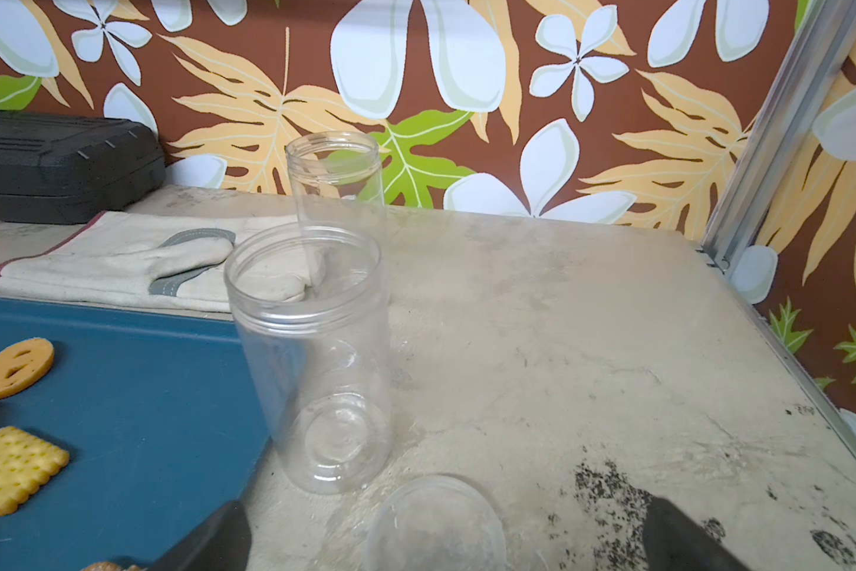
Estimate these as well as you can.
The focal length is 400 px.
Input: Please report the distance between the fingertips and the square cracker. Answer in m.
Output: 0.245 meters
Input: Please report the distance between the fingertips and the blue tray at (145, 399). Answer in m.
Output: 0.238 meters
